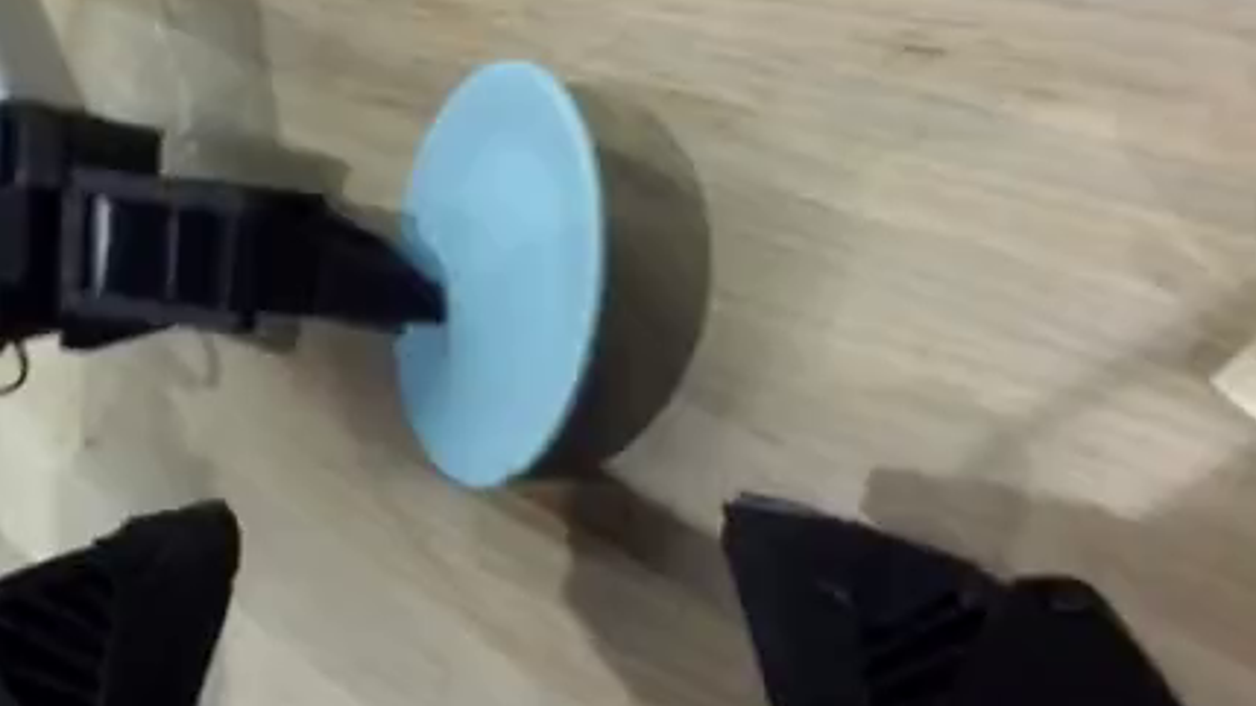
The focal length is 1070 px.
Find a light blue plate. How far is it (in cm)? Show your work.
Pixel: (502, 212)
Edge pixels: (490, 485), (515, 64)
Span in pixels = sqrt((515 - 490)^2 + (485 - 64)^2) = 422 px
Actual span ≈ 11.2 cm
Distance from the camera = focal length * actual span / span in pixels = 1070 * 11.2 / 422 = 28.4 cm
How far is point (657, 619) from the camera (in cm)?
29.6
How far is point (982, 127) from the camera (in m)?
0.247
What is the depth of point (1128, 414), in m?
0.231
